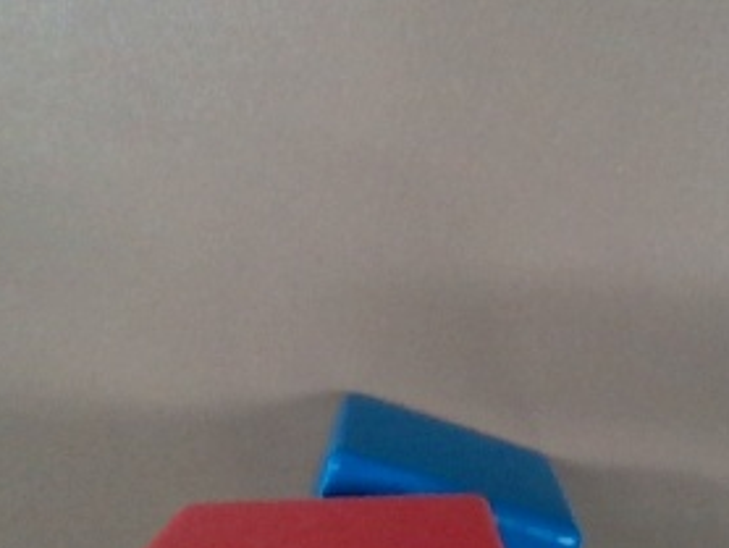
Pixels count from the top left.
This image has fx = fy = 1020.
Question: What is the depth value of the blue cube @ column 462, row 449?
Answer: 8.4 in

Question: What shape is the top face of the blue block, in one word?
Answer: Rectangle

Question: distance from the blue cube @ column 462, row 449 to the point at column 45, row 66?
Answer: 4.7 in

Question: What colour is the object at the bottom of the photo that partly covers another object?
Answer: Red

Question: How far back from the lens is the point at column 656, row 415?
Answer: 8.8 in

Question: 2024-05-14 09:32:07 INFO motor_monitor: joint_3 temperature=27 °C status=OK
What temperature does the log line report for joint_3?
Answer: The log reports a temperature of 27 °C for joint_3.

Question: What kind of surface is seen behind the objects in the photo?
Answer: It is a plain, greyish-brown surface.

